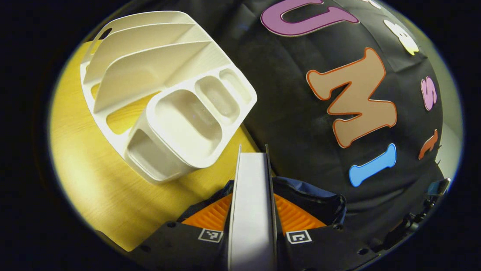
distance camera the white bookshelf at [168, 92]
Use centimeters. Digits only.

13.8

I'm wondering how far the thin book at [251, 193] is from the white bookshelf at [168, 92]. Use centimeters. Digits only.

14.8

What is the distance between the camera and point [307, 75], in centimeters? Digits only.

34.9

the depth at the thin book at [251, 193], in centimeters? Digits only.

11.5

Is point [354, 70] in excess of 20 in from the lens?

no

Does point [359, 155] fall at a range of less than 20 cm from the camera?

no

